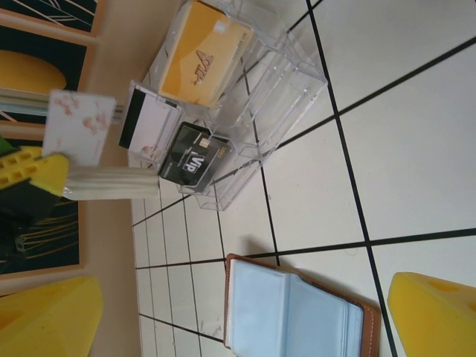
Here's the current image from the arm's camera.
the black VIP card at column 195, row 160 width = 5.6 cm
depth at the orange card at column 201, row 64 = 25.7 cm
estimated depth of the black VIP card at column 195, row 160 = 32.3 cm
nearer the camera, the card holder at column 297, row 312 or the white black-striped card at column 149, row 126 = the card holder
